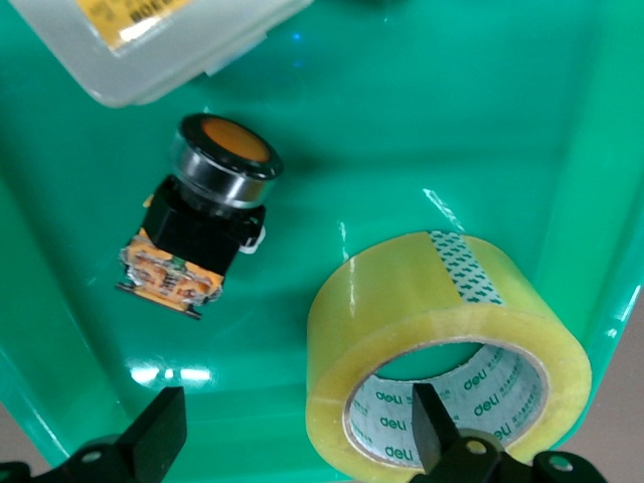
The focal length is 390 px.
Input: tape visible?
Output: Yes
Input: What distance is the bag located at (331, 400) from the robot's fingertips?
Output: Not found
